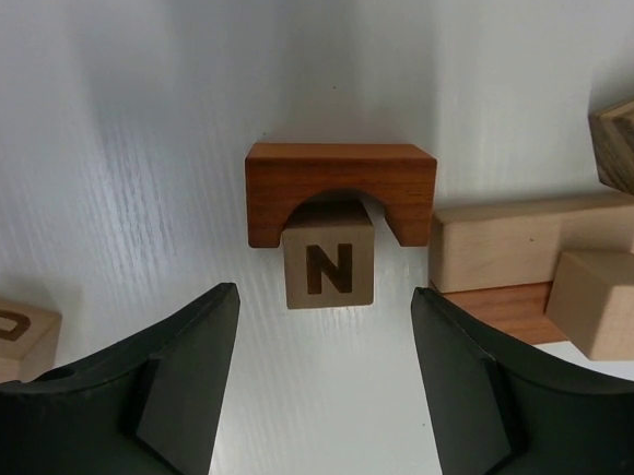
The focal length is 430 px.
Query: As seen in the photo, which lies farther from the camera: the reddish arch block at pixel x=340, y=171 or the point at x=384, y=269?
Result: the point at x=384, y=269
